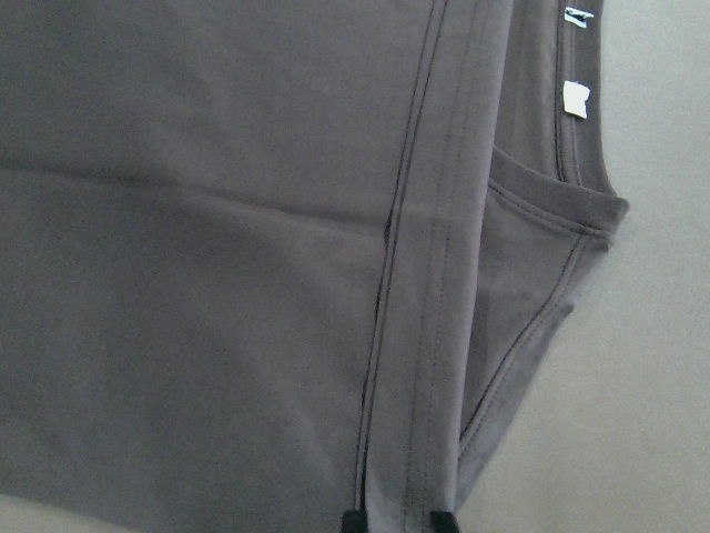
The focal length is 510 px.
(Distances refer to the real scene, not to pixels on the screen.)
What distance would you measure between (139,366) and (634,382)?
19.7cm

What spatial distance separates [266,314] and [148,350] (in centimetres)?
4.5

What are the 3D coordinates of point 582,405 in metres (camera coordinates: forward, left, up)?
(0.207, -0.092, -0.057)

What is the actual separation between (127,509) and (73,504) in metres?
0.02

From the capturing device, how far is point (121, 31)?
23.3cm

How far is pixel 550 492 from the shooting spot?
195mm

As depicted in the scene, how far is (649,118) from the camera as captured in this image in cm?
26.1

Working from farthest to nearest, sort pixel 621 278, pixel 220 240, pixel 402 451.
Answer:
1. pixel 621 278
2. pixel 220 240
3. pixel 402 451

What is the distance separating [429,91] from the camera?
0.790 ft

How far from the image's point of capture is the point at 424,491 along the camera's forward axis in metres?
0.17

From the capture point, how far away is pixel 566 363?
21.2 centimetres

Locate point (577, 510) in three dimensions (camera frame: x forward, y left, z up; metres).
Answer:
(0.194, -0.084, -0.093)

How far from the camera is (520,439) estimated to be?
19.9cm

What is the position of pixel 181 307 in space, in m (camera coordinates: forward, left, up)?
(0.197, 0.067, -0.016)

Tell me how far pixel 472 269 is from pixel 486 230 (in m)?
0.03

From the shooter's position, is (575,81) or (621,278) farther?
(575,81)

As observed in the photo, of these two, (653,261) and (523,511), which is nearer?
(523,511)

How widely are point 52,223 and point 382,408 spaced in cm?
14.6

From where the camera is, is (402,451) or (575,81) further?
(575,81)

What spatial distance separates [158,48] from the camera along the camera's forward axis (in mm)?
233

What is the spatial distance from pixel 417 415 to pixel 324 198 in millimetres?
97

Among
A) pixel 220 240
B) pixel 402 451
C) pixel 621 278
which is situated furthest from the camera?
pixel 621 278

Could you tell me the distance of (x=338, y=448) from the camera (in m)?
0.18
